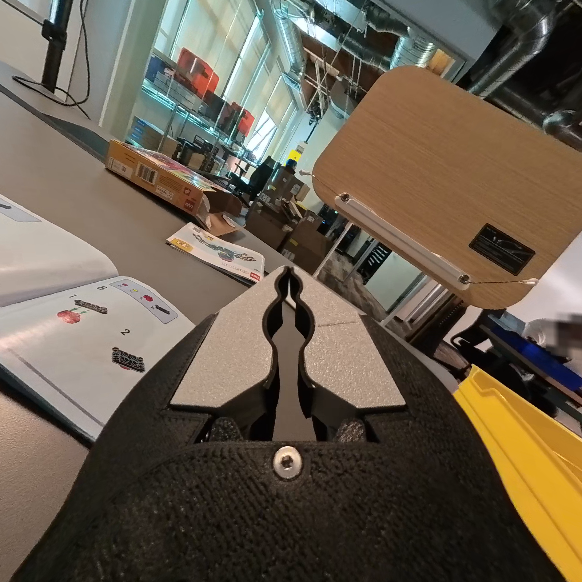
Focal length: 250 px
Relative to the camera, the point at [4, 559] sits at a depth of 0.08m.
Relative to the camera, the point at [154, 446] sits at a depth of 0.06m.
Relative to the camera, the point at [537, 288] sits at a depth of 4.09m.
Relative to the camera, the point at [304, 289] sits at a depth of 0.11m.
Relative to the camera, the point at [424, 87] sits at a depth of 0.36m.
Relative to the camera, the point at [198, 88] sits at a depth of 3.37m.
